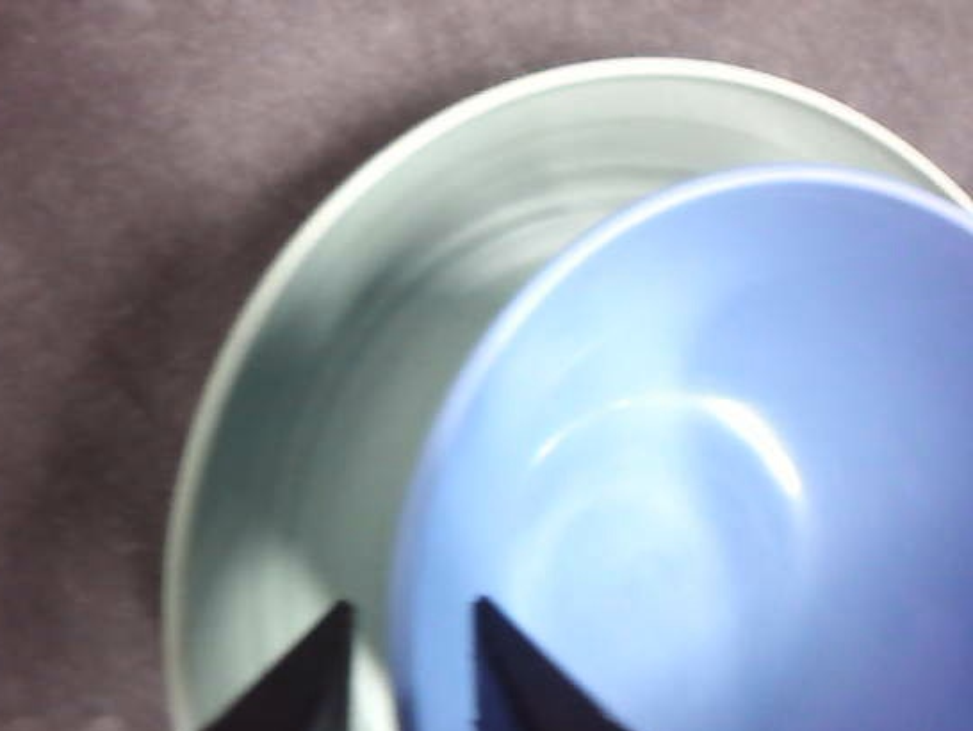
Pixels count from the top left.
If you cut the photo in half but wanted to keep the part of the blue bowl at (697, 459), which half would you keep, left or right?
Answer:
right
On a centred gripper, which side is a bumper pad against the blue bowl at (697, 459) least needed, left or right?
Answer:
left
